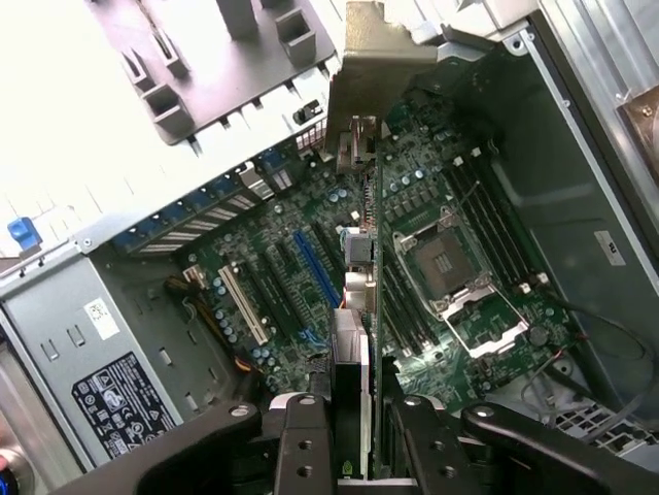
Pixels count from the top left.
Q: Check if point (53,362) is closer to camera than point (378,384). Yes or no?
A: no
Q: Need depth of point (108,314) from the camera.
A: around 269 millimetres
Q: Would point (100,338) be farther from the viewpoint than point (212,304)? Yes or no?
A: no
